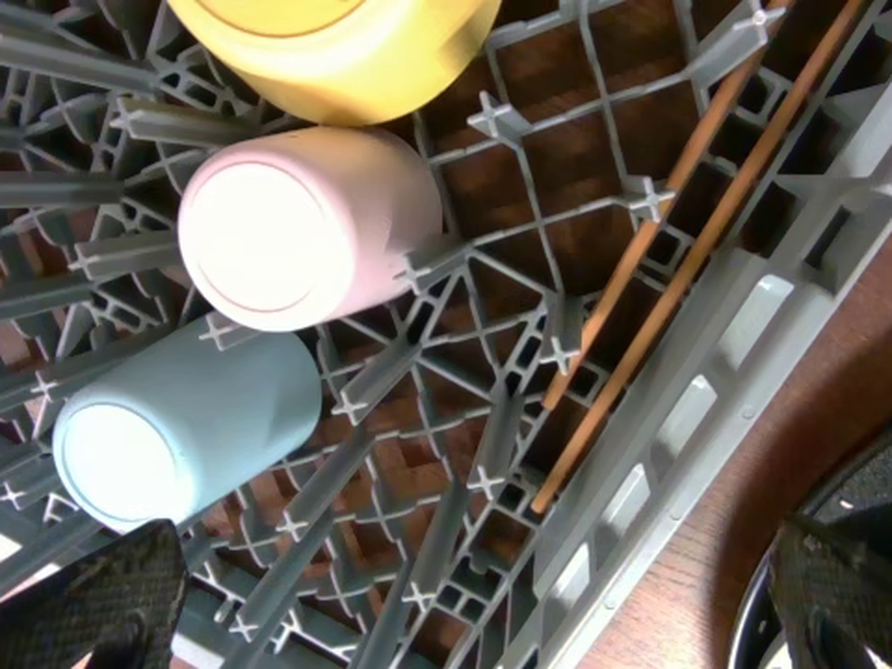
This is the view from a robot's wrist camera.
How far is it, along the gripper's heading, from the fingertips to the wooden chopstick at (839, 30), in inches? 4.9in
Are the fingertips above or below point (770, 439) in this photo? below
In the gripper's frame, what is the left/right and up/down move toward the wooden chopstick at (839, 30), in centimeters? 10.5cm right and 7.5cm up
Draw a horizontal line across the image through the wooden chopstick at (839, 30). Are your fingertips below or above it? below
